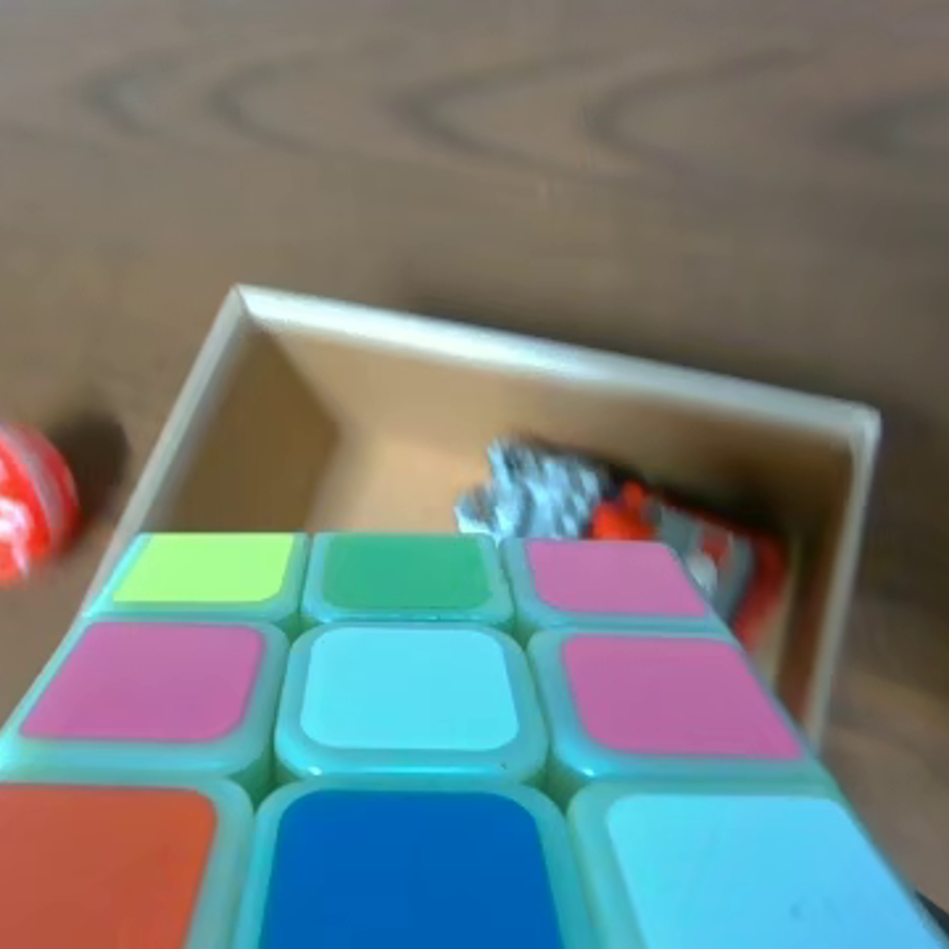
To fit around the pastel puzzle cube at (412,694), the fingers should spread 23 mm.
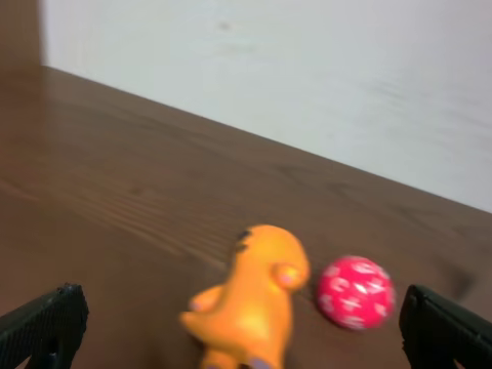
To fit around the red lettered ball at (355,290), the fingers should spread 64 mm.
